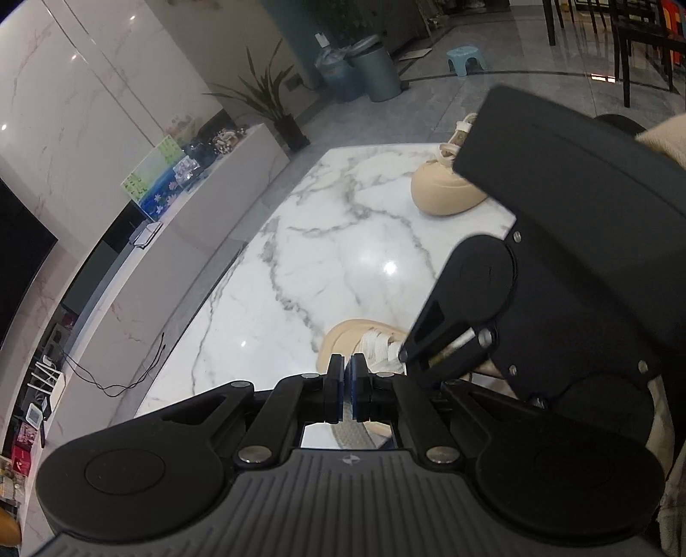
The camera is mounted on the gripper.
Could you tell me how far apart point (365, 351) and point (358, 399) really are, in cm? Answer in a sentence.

The distance from point (365, 351) to point (358, 399) is 17.7 centimetres.

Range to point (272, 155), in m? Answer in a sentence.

Point (272, 155) is at a depth of 1.666 metres.

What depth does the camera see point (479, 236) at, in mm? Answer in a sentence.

In this image, the depth of point (479, 236) is roughly 135 millimetres.

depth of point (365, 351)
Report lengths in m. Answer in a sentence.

The distance from the camera to point (365, 351) is 0.285 metres.

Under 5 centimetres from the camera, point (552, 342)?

No

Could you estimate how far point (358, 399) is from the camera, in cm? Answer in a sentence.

The distance from the camera to point (358, 399) is 11.0 centimetres.

